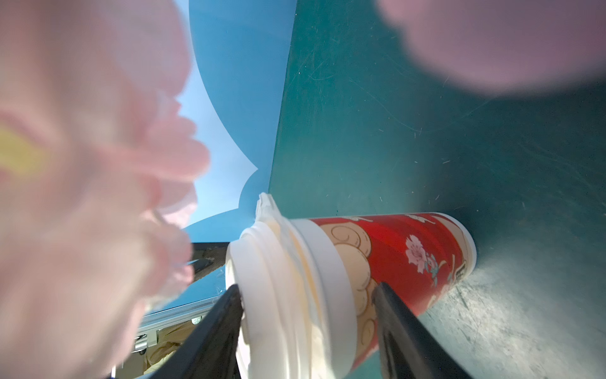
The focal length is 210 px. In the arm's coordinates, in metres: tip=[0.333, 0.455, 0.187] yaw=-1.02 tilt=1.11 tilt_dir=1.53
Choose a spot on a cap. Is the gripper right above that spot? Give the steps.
Cap: pixel (262, 279)
Where the gripper would land: (303, 304)
Error right in the image ~ -0.001 m
Error up in the image ~ 0.014 m
Image right, in the arm's axes = (cos(yaw), sin(yaw)) = (cos(-1.02), sin(-1.02)) = (0.523, -0.852)
Image up, in the arm's axes = (-sin(yaw), cos(yaw)) = (0.852, 0.523)
Move = error right * image right + error up * image up = -0.001 * (0.523, -0.852) + 0.014 * (0.852, 0.523) = (0.011, 0.008) m
New position = tip + move = (0.333, 0.455) + (0.011, 0.008) = (0.344, 0.463) m
Distance to move = sqrt(0.011**2 + 0.008**2) = 0.014 m
Lined up (within 0.02 m)? 0.014 < 0.02, so yes
